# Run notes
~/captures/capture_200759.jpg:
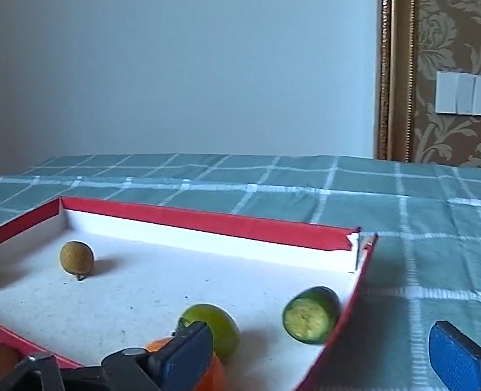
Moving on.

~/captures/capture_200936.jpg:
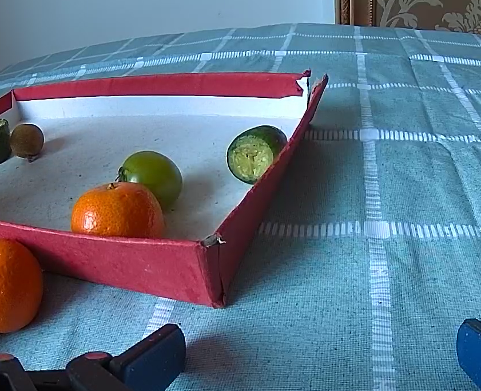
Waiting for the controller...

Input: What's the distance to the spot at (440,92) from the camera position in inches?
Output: About 13.7 inches from the camera.
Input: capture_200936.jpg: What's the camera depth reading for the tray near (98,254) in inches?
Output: It's about 6.8 inches away.
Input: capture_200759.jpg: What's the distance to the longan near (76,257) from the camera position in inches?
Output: 12.7 inches, roughly.
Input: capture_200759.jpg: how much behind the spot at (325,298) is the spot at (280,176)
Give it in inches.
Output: Approximately 13.3 inches.
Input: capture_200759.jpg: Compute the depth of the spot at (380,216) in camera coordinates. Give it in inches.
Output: About 16.9 inches from the camera.
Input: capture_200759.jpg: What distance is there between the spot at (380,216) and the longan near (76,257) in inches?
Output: Somewhere around 11.7 inches.
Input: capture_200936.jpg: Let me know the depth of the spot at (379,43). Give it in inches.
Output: About 19.5 inches.
